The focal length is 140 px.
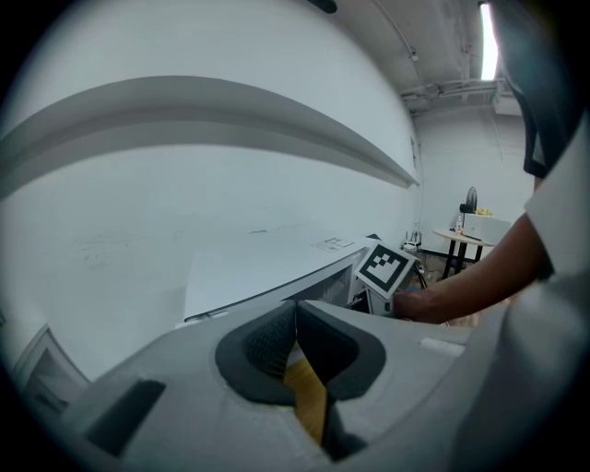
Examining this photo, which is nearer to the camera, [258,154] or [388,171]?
[258,154]

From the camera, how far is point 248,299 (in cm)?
16.4

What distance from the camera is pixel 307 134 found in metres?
0.638

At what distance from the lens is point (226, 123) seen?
0.416 metres

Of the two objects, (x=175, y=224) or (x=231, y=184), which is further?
(x=231, y=184)

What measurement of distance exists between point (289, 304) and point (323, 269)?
151 mm

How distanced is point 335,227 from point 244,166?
616 mm

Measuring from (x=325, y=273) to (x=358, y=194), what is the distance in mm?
917

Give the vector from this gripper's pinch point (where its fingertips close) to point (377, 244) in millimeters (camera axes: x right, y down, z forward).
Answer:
(113, -38, 80)

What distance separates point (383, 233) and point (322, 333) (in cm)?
164.1

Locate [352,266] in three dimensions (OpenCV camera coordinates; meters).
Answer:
(0.130, 0.075, 0.303)

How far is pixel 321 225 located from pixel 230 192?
50.1 centimetres

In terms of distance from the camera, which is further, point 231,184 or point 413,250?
point 413,250

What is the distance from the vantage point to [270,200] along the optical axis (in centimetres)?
58.1

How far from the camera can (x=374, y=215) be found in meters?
1.192

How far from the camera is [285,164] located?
1.951 feet

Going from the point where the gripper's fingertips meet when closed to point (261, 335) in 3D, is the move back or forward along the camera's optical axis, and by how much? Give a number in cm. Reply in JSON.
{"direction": "back", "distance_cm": 4.2}

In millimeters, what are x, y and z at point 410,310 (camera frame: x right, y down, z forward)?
(152, 101, 140)

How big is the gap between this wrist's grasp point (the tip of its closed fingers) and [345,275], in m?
0.244

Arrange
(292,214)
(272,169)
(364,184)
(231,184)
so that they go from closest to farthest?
(231,184) < (272,169) < (292,214) < (364,184)

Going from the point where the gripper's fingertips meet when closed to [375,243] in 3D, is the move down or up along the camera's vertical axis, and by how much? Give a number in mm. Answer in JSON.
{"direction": "up", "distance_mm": 39}

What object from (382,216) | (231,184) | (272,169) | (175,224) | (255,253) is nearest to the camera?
(255,253)

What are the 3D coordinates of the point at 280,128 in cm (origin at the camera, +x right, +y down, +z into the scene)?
(-7.0, -48.7, 54.9)

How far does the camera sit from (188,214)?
0.403 metres

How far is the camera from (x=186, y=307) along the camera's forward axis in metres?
0.134

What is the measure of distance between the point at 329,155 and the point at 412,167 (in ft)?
6.237

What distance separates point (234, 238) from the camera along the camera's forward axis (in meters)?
0.513
